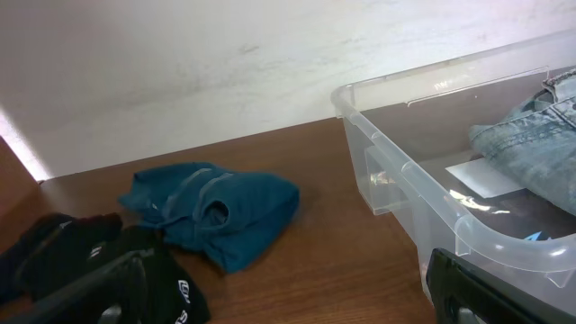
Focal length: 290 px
Question: What is the lateral distance, with direction, from the gripper tips to the jeans located at (531, 148)?
A. right: 0.26 meters B. left: 0.26 meters
Answer: A.

Question: Along the approach direction, how far must the gripper still advance to reach the jeans located at (531, 148)?
A. 0.13 meters B. 0.22 meters C. 0.08 meters
Answer: B.

